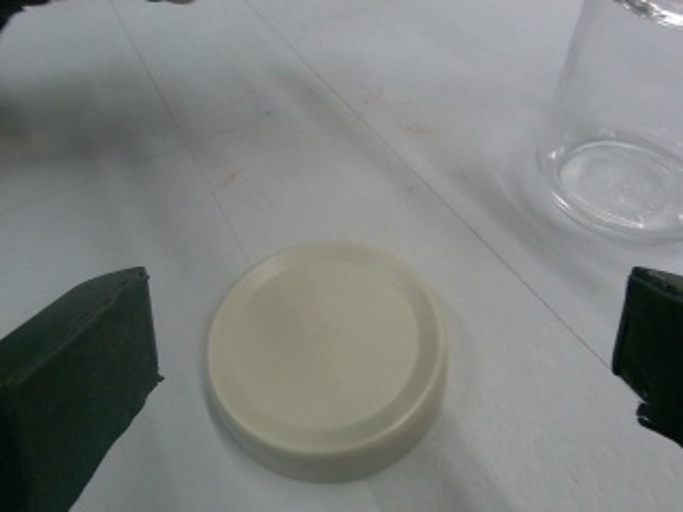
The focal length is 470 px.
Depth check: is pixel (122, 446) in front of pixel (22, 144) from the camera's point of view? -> Yep.
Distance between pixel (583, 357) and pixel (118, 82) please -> 30.4 centimetres.
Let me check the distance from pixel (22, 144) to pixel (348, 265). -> 21.7 centimetres.
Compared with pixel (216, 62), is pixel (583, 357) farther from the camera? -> Nope.
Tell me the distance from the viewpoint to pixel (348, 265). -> 17.3 centimetres.
